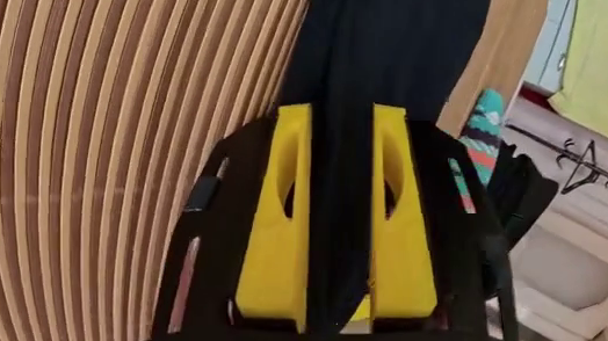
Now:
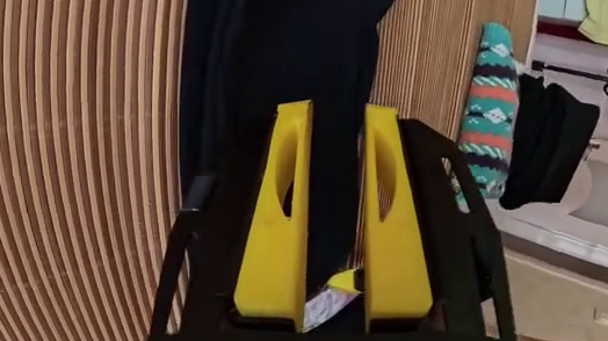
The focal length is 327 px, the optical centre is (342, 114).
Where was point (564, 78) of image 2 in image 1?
[523, 141]
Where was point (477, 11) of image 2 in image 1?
[484, 78]
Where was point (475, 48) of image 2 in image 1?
[471, 110]
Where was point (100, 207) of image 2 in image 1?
[122, 274]
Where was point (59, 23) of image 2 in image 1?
[121, 45]
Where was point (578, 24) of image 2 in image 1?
[549, 95]
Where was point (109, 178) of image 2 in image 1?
[140, 243]
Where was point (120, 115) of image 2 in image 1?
[171, 174]
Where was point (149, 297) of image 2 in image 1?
out of view
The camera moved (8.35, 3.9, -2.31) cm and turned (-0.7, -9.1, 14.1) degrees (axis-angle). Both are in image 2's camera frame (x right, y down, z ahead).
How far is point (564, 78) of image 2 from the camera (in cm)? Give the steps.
Same point in image 1: (523, 141)
Lens distortion: too large to triangulate
Depth ≈ 172.1 cm
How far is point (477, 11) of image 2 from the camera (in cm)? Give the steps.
Same point in image 1: (484, 78)
Lens distortion: too large to triangulate
Depth ≈ 56.4 cm
